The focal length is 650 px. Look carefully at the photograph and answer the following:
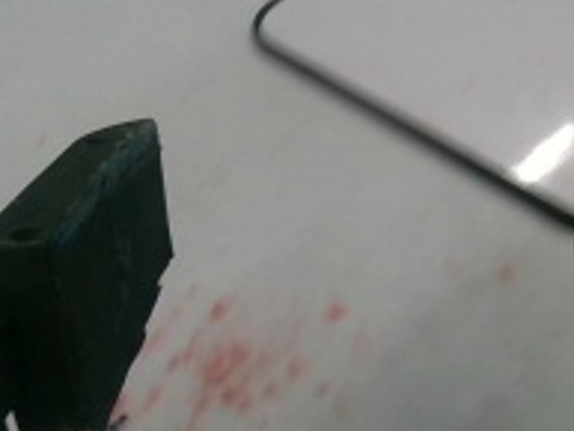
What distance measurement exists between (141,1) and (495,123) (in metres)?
0.166

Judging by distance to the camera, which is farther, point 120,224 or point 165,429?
point 165,429

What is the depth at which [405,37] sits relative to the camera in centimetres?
22.4

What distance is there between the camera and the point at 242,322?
0.176 meters

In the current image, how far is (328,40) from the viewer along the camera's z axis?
9.16 inches

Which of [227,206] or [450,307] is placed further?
[227,206]

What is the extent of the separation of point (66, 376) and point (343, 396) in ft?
0.298

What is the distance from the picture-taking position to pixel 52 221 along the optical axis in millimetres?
78

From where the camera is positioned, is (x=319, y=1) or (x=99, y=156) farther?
(x=319, y=1)

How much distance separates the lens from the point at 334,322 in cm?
16.9

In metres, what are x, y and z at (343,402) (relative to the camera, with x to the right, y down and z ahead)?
(0.014, 0.045, 0.156)

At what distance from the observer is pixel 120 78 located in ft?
0.824

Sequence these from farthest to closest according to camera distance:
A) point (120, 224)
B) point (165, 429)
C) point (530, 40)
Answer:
point (530, 40) → point (165, 429) → point (120, 224)

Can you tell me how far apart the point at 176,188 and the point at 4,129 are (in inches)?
3.25

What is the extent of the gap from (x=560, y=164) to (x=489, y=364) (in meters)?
0.063

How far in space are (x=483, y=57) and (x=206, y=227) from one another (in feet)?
0.346

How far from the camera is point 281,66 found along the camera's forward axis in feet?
0.765

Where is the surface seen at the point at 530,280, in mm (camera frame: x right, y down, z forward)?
(63, 17, 162)

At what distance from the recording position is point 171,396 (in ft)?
0.550

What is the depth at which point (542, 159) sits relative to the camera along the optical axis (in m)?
0.179

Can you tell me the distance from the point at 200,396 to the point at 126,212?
3.35 inches

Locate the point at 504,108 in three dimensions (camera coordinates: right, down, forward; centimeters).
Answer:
(6.7, -3.3, 19.4)

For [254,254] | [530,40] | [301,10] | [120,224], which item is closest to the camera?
[120,224]
